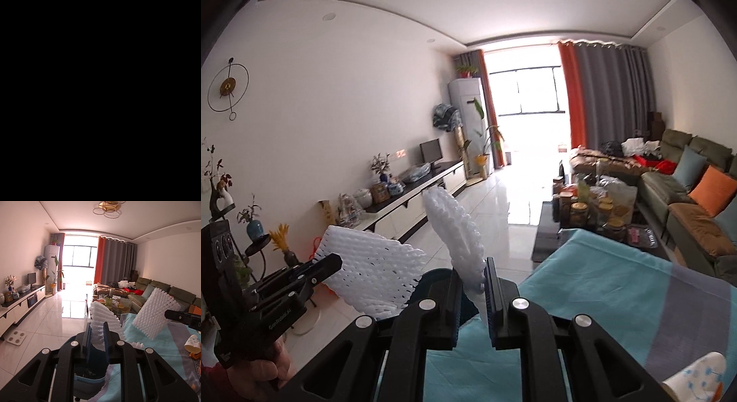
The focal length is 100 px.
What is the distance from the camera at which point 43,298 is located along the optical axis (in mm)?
2480

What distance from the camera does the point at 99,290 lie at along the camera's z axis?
2323 millimetres

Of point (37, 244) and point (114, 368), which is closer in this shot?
point (114, 368)

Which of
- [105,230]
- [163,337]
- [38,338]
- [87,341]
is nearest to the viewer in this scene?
[87,341]

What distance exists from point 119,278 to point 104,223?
221.2cm

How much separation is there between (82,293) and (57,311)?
1.702m

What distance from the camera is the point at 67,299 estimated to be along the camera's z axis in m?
2.747

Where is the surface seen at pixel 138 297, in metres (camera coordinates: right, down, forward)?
(0.924, -0.105, 2.198)

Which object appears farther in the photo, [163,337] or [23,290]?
[23,290]

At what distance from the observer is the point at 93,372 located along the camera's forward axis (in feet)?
1.147

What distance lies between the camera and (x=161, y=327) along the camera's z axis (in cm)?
18.4

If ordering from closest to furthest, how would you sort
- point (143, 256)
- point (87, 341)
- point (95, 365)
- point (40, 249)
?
point (87, 341), point (95, 365), point (40, 249), point (143, 256)

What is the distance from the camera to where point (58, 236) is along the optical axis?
2.729 meters

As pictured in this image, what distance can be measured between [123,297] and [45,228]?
340.4cm

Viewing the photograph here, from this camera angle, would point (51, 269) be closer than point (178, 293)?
No

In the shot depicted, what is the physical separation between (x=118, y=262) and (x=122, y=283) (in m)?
1.121

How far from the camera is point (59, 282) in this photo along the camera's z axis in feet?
10.836

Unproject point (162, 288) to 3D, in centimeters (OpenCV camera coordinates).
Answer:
(151.7, -30.7, 193.4)

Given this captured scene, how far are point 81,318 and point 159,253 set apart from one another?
2.859 metres

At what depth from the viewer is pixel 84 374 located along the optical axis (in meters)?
0.339

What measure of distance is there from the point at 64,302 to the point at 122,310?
1874mm

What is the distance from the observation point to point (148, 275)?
2.818m

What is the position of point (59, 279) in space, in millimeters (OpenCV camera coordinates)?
(-1502, -824, 3242)
